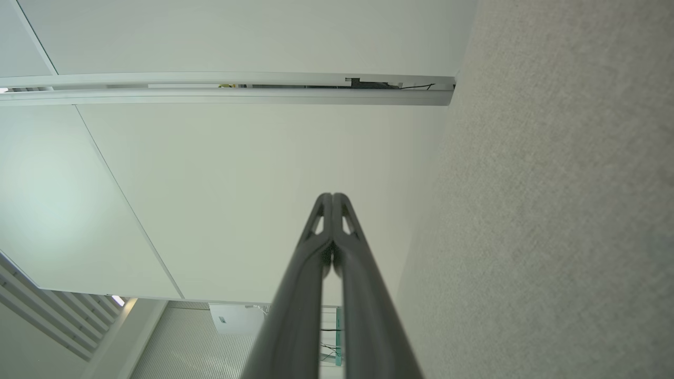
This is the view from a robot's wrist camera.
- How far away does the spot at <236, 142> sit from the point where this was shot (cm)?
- Estimated at 71.9 cm.
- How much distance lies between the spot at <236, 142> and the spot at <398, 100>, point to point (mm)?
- Looks like 450 mm.
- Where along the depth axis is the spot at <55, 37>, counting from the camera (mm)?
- Approximately 575 mm.
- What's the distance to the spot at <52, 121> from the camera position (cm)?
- Its depth is about 66.9 cm.
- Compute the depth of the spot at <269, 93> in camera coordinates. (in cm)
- 64.4 cm from the camera.
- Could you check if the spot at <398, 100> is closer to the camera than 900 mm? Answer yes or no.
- Yes
